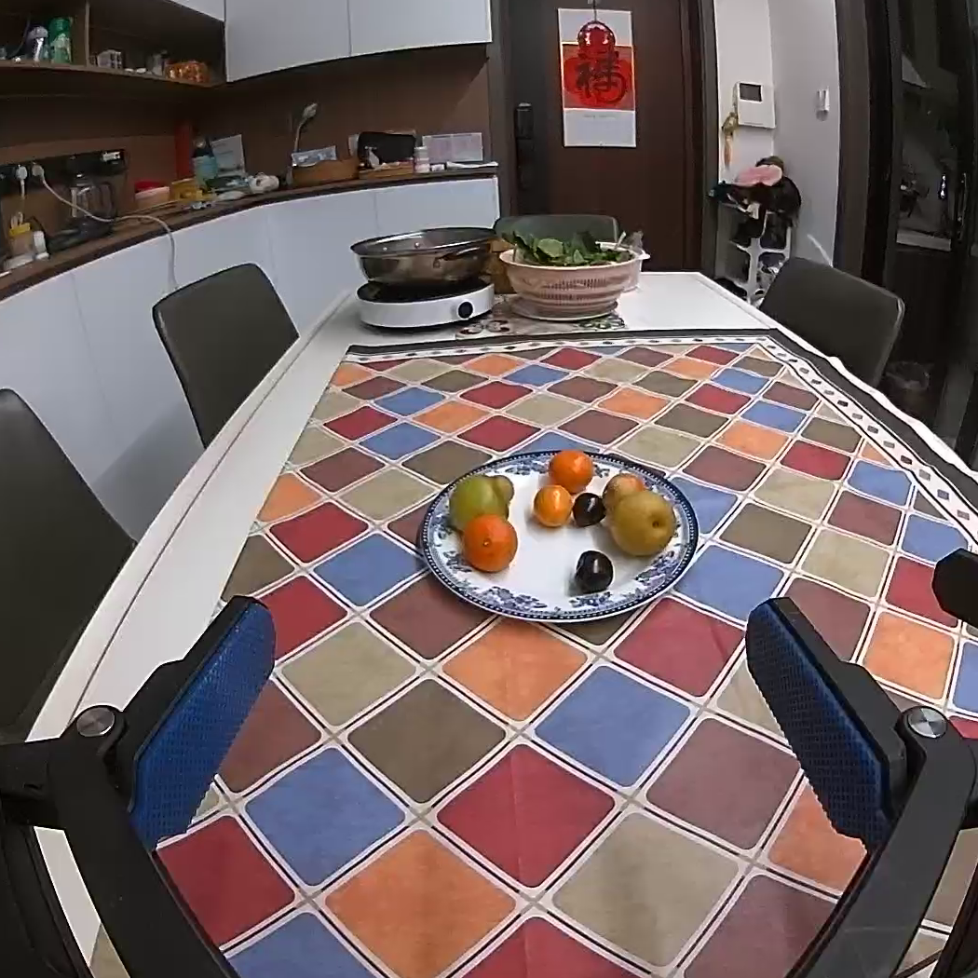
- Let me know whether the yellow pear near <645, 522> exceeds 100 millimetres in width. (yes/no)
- No.
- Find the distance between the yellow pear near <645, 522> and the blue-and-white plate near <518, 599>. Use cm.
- 10.7 centimetres.
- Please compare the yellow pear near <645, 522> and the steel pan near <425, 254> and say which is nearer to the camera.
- The yellow pear.
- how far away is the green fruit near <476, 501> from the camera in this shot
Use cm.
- 43.5 centimetres.
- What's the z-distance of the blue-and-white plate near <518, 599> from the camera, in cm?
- 38.0 centimetres.
